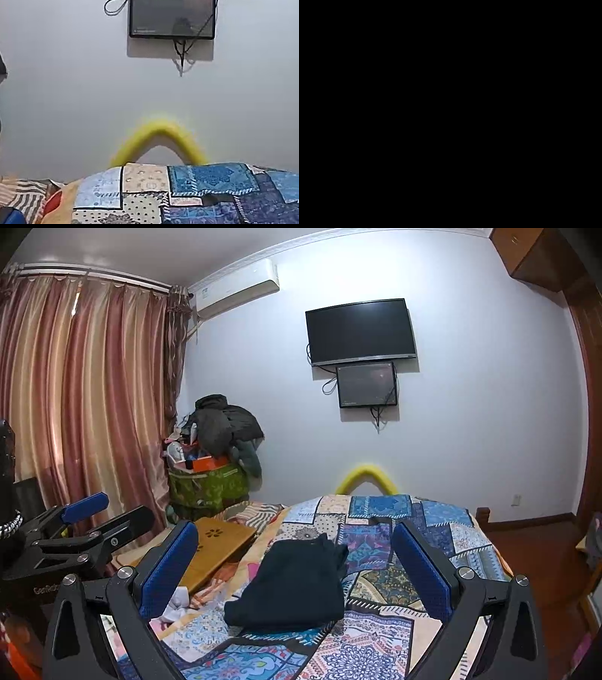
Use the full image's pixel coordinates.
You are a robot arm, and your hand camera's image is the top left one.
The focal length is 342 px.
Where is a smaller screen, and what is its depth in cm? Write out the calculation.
Location: (172, 9)
Edge pixels: (130, 6), (214, 9)
Span in pixels = sqrt((214 - 130)^2 + (9 - 6)^2) = 84 px
True span: about 38.6 cm
Depth = focal length * true span / span in pixels = 342 * 38.6 / 84 = 157.2 cm
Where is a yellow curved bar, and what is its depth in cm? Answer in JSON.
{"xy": [157, 127], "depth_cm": 168.8}
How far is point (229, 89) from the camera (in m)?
1.68
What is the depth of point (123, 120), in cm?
169.7
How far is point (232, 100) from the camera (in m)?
1.69
